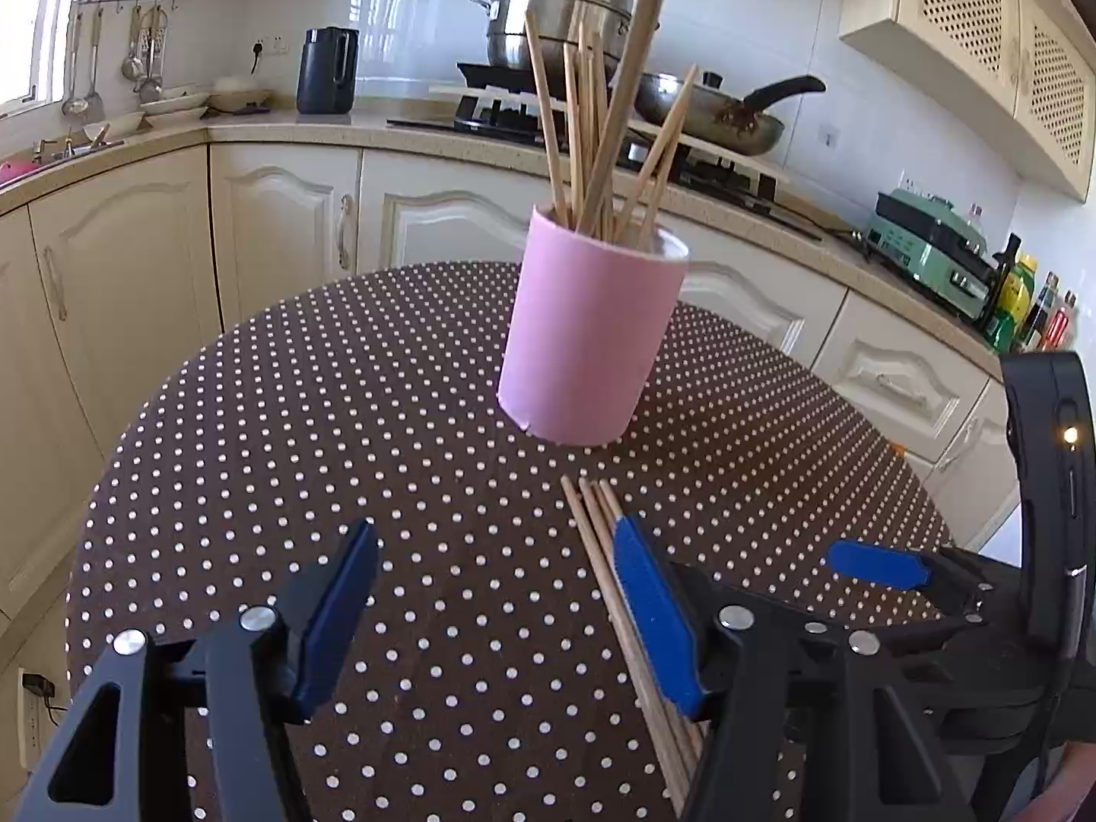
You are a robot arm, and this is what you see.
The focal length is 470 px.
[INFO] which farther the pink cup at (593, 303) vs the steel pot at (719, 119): The steel pot.
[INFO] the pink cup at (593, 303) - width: 76 mm.
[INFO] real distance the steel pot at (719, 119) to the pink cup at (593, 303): 687 mm.
